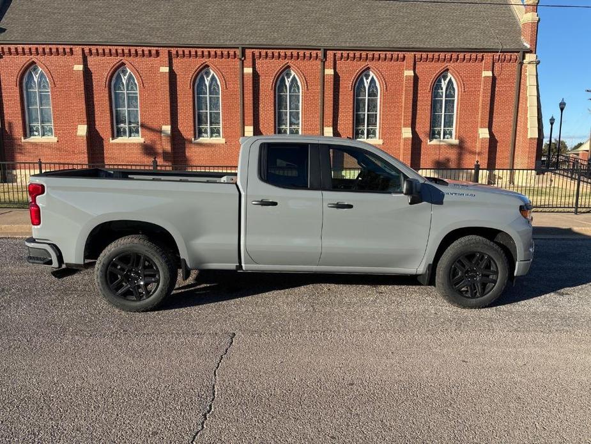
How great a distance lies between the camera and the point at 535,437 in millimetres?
2641

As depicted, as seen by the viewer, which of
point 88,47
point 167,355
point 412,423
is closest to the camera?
point 412,423

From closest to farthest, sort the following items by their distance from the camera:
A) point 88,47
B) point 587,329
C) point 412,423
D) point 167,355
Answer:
point 412,423 → point 167,355 → point 587,329 → point 88,47

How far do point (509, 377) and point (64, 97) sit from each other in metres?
21.7

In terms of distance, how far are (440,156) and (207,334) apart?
754 inches

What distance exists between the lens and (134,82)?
2017 cm

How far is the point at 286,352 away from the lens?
3770 mm

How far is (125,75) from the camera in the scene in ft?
65.8

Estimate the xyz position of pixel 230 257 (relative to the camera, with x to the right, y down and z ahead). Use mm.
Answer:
(-726, 399, 4793)

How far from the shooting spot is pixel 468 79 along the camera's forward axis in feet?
67.5

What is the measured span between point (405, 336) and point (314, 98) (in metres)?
17.7

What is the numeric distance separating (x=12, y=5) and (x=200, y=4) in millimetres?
9090

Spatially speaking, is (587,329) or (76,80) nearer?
(587,329)

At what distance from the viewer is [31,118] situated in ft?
65.9

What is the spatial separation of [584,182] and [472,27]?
11673mm

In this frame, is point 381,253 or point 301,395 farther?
point 381,253

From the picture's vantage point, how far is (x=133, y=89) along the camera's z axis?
795 inches

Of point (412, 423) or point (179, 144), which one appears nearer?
point (412, 423)

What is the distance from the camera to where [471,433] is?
8.80ft

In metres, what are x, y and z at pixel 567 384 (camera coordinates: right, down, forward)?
(2.09, 1.24, 3.27)

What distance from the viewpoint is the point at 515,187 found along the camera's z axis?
1689 cm

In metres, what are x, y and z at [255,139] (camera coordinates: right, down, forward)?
(-0.46, -0.94, 4.86)

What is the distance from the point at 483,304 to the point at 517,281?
1.55m
